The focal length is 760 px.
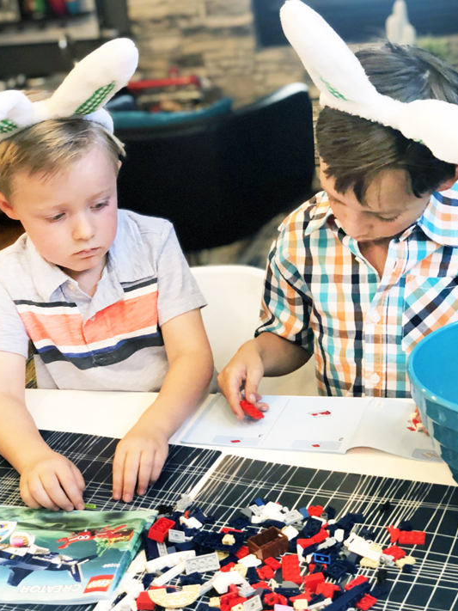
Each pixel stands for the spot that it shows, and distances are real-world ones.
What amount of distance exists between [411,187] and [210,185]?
6.77 ft

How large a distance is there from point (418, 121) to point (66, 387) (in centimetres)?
71

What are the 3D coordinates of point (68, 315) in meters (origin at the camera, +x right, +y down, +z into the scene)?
(-0.24, 0.02, 1.14)

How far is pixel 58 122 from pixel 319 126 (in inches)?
13.7

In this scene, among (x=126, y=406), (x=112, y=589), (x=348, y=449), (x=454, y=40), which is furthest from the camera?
(x=454, y=40)

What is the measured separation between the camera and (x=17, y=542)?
2.50 feet

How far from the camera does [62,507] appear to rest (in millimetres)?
812

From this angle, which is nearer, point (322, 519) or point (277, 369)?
point (322, 519)

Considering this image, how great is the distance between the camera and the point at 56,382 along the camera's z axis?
120 centimetres

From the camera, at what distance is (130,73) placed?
92 cm

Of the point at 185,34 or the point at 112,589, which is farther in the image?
the point at 185,34

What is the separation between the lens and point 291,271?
3.65 ft

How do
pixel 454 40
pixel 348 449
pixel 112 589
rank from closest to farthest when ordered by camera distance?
pixel 112 589 < pixel 348 449 < pixel 454 40

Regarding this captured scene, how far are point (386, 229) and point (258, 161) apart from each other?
6.89 ft

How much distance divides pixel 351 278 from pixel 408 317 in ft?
0.31

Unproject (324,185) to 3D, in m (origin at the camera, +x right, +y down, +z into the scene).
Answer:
(0.11, -0.14, 0.91)

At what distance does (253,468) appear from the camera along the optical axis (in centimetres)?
83

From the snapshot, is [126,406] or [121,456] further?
[126,406]

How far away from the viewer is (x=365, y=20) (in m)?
4.16

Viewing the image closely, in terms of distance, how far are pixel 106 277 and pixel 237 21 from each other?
3.73 m

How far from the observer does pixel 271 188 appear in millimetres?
2960

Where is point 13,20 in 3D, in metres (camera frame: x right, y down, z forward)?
(-1.32, -1.75, 4.71)

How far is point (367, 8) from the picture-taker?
4.14 m
